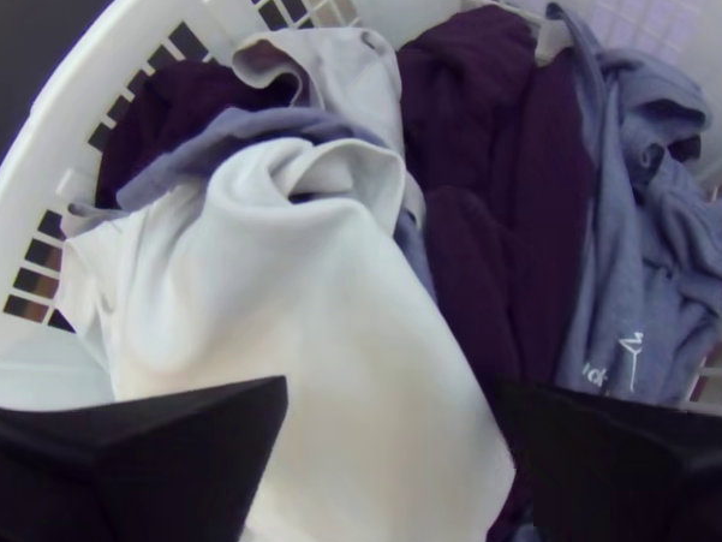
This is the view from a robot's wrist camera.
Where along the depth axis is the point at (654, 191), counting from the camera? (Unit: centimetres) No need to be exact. 18 centimetres.
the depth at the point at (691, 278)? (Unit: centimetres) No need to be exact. 16 centimetres.
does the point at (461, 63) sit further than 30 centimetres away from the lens No.
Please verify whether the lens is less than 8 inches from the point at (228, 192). Yes.
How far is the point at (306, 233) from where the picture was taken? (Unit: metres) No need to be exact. 0.11 metres.
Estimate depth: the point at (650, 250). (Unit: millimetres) 171 millimetres.
